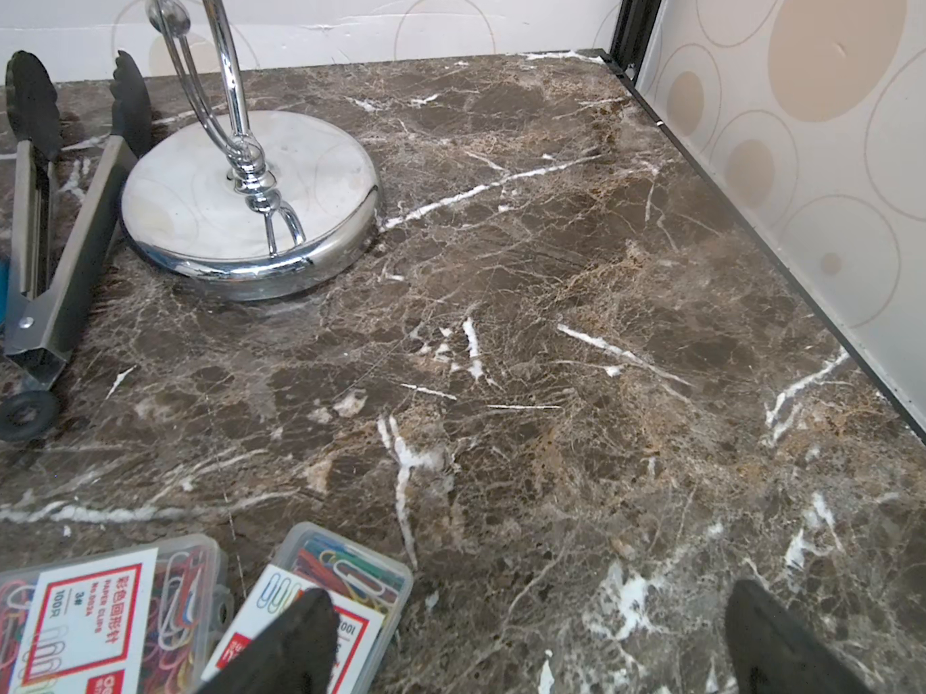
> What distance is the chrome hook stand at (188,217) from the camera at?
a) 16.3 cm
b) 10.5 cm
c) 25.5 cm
c) 25.5 cm
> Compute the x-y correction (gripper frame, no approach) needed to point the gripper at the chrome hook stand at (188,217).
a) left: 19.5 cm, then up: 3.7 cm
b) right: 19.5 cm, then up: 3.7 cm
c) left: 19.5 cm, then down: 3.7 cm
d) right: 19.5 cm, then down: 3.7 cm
a) left: 19.5 cm, then up: 3.7 cm
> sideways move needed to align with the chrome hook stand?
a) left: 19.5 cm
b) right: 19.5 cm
a) left: 19.5 cm
